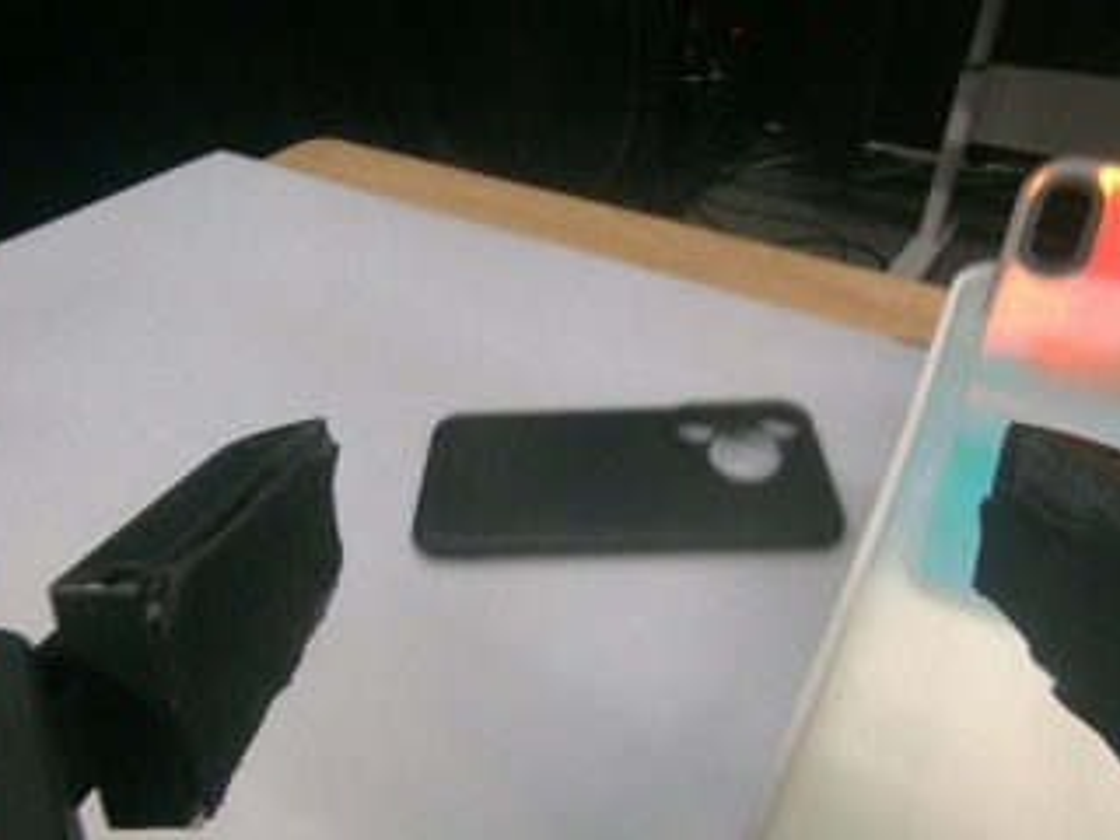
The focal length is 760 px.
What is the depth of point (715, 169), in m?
1.914
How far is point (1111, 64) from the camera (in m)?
1.514
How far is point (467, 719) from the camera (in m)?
0.239
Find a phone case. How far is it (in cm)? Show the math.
Pixel: (691, 477)
Endpoints: (423, 484), (826, 473)
Size in pixels = √((826 - 423)² + (484 - 473)²) = 403 px
True size ≈ 15.9 cm
Depth = focal length · true size / size in pixels = 760 · 15.9 / 403 = 30.0 cm
